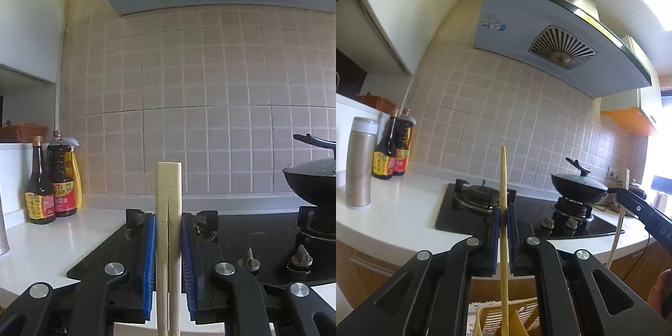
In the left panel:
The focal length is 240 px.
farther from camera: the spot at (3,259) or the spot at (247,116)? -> The spot at (247,116).
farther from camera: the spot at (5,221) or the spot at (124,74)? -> The spot at (124,74).
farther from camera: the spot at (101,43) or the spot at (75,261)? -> The spot at (101,43).
